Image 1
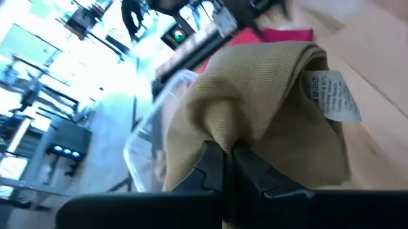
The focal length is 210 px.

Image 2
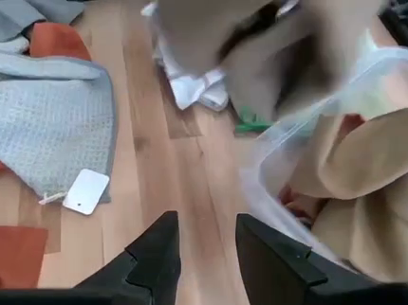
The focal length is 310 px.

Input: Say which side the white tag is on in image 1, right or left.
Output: right
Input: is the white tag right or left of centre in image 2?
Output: left
